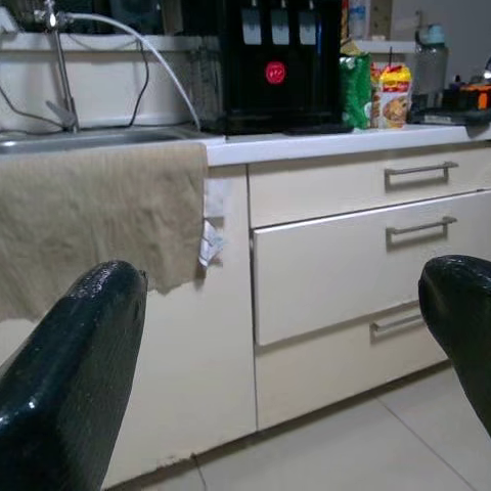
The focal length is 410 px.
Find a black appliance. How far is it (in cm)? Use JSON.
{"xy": [266, 65], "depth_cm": 89.6}
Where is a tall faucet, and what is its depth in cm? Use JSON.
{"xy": [68, 115], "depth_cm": 102.9}
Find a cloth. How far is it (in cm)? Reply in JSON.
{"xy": [23, 222], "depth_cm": 62.2}
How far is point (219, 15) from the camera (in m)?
0.822
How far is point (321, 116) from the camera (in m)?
0.921
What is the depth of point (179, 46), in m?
1.125
